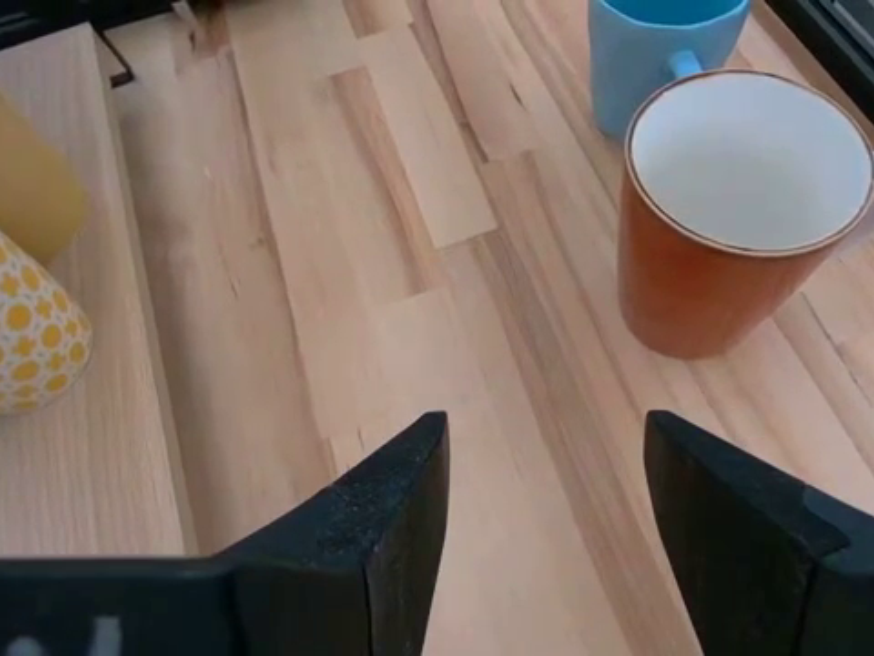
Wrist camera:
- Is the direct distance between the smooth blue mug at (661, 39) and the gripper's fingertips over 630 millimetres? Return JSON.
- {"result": false}
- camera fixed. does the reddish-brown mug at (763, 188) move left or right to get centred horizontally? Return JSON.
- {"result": "left"}
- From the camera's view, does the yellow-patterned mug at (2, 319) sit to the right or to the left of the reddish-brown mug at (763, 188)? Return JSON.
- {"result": "left"}
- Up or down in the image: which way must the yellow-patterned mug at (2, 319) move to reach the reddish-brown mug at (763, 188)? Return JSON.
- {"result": "up"}
